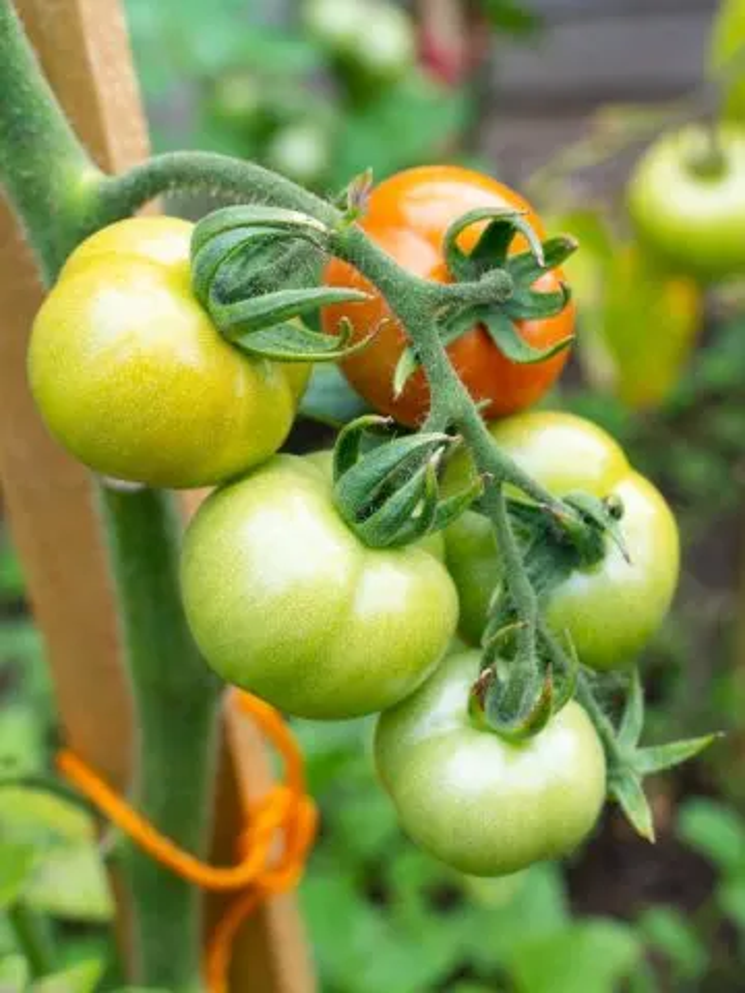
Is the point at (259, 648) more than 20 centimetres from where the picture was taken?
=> Yes
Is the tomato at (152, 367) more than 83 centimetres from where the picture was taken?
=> No
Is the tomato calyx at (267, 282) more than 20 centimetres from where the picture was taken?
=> Yes
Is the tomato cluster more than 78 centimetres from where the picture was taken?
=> No
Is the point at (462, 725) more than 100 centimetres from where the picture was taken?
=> No
